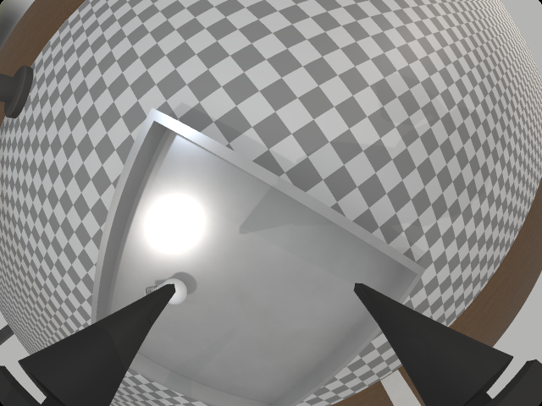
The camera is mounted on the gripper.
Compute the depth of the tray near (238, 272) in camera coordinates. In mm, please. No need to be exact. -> Its depth is about 173 mm.
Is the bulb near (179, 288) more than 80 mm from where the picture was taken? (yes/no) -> yes
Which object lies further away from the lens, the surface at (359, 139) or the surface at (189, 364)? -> The surface at (189, 364), by depth.
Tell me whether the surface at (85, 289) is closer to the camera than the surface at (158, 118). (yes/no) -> no
